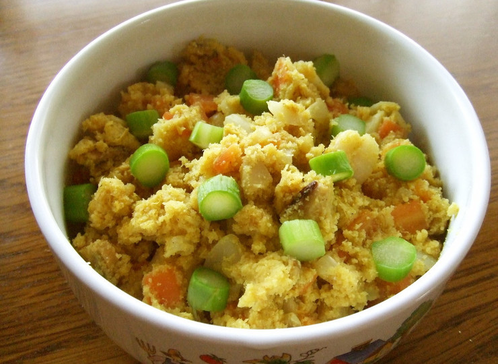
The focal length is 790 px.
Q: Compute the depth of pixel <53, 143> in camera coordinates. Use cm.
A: 22.3 cm.
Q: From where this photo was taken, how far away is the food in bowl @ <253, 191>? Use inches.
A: 8.5 in.
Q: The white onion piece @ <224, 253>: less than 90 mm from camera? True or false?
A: False.
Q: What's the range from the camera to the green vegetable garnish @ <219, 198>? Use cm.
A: 21.0 cm.
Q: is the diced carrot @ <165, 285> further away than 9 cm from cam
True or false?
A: True.
